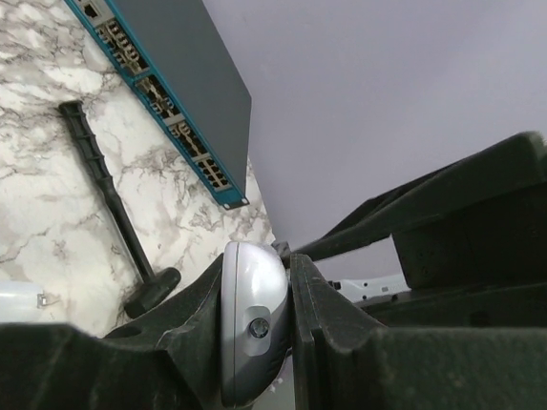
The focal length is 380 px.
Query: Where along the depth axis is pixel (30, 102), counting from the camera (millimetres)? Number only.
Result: 306
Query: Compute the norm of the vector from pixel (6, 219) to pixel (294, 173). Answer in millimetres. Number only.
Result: 616
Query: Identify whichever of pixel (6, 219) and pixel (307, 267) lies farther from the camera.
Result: pixel (6, 219)
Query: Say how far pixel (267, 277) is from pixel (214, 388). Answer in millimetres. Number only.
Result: 31
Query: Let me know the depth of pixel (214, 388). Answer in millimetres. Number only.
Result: 94
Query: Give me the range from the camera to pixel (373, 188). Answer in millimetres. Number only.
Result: 789
